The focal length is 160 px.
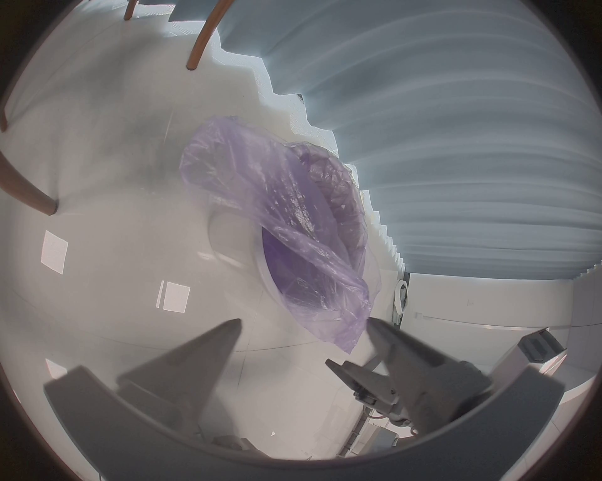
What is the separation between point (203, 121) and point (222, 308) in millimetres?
433

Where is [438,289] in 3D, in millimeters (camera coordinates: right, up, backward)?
(1720, -600, -1608)

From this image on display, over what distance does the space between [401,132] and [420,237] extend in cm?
89.8

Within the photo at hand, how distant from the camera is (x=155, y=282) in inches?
9.30

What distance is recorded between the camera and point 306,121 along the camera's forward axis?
0.518 metres

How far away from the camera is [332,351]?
2.277 ft

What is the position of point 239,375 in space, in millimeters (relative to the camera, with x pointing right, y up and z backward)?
(-171, -370, -351)

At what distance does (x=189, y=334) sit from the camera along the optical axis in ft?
0.904

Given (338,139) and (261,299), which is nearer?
(261,299)

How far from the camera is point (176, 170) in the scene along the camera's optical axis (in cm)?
25.8

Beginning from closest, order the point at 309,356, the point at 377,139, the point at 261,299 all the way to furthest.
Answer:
the point at 261,299
the point at 377,139
the point at 309,356

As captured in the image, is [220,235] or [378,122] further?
[378,122]

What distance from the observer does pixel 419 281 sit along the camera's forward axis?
5.908ft

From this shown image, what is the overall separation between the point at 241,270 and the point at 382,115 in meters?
0.643

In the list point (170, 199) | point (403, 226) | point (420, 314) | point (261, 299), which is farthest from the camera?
point (420, 314)

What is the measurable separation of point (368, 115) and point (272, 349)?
2.640 ft

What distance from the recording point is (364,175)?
710 millimetres

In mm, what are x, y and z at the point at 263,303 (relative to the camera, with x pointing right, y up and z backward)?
(-103, -169, -419)

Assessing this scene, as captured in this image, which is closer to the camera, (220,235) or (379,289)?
(220,235)

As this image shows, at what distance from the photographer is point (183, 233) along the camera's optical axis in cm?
27.9

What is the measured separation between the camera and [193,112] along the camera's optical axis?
0.259 meters

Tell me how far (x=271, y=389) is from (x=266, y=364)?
0.425 ft

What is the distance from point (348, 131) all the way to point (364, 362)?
5.078ft
